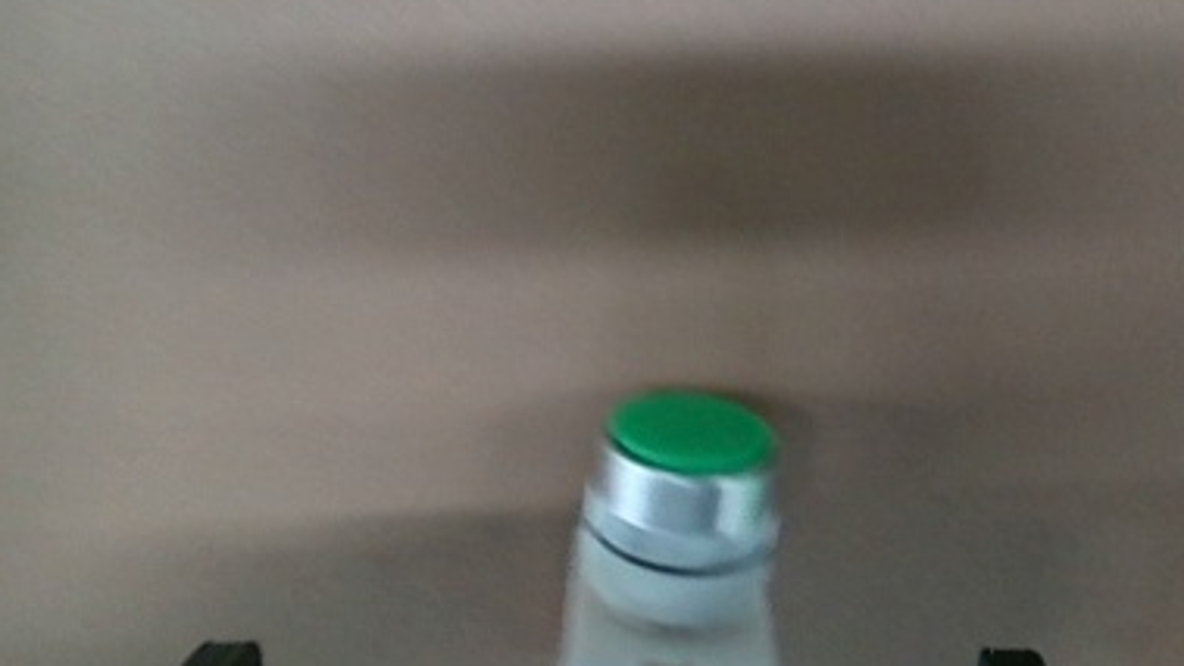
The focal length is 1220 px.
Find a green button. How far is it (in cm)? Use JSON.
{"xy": [673, 661], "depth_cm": 17.3}
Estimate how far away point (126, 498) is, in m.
0.19
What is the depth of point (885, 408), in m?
0.19
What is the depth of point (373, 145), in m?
0.18
